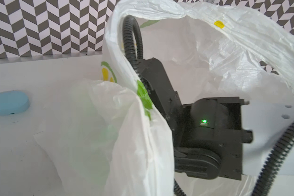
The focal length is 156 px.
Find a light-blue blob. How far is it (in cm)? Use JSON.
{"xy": [8, 103], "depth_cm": 30.4}
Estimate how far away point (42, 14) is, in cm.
37.1
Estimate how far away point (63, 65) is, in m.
0.430
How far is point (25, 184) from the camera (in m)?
0.254
